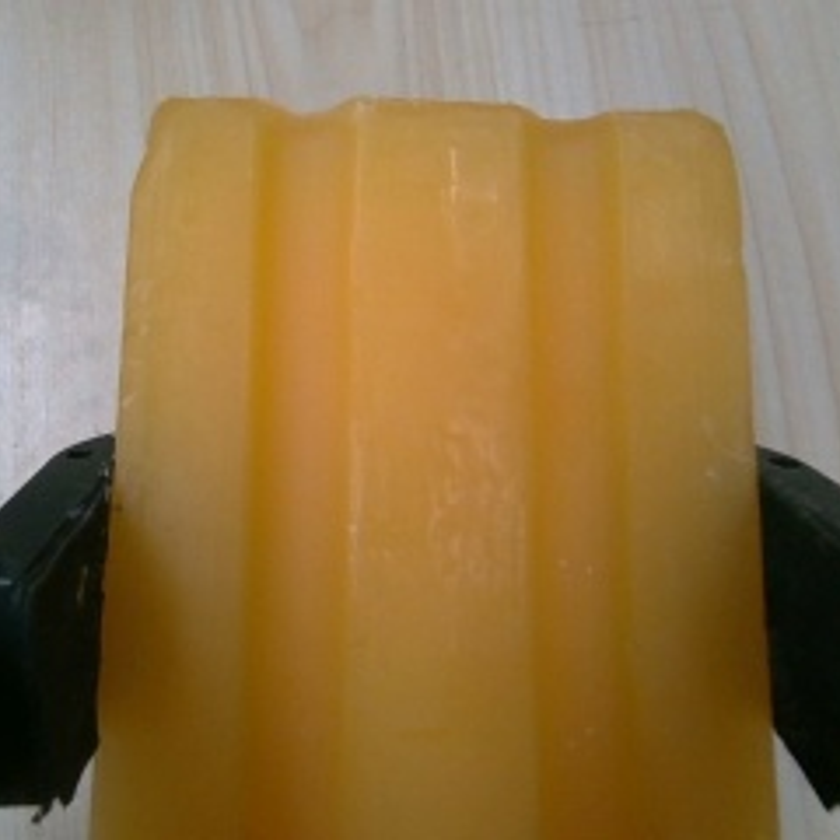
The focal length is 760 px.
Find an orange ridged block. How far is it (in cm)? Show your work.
Location: (439, 621)
Edges: (117, 470), (754, 470)
Span in the image = 754 - 117 = 637 px
Physical span ≈ 6.8 cm
Distance from the camera = focal length * physical span / span in the image = 760 * 6.8 / 637 = 8.1 cm
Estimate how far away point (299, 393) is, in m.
0.08
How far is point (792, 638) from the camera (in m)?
0.08
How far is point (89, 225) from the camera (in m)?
0.21
